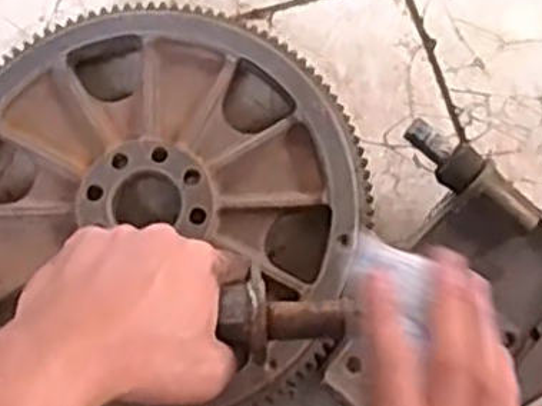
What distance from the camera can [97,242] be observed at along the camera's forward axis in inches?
16.83

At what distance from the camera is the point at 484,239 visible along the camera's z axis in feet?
2.159

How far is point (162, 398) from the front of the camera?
15.63 inches

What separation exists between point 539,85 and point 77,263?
1.459 feet

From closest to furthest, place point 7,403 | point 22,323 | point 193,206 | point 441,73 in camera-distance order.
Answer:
1. point 7,403
2. point 22,323
3. point 193,206
4. point 441,73

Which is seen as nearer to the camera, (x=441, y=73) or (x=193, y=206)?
(x=193, y=206)

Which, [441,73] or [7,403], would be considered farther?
[441,73]

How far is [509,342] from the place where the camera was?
26.28 inches

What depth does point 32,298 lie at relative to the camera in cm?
40.8

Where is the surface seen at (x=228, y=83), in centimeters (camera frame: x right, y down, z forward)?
(-3.3, -9.2, 67.9)

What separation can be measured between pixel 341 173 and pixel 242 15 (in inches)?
6.91

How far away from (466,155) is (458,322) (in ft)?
0.854

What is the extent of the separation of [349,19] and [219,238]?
0.727 feet

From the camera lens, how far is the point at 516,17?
72.8 centimetres

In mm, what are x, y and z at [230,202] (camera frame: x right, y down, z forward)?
(-29, -1, 655)

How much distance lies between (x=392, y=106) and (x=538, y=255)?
16.1 centimetres

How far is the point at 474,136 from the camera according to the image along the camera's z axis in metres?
0.708

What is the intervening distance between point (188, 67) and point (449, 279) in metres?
0.336

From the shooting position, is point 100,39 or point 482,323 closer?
point 482,323

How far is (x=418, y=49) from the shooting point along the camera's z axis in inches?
28.52

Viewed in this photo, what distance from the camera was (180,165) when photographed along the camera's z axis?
0.661 meters

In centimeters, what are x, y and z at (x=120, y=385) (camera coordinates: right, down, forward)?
(-6.4, 7.7, 38.3)

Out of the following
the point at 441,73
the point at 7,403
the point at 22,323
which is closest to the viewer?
the point at 7,403
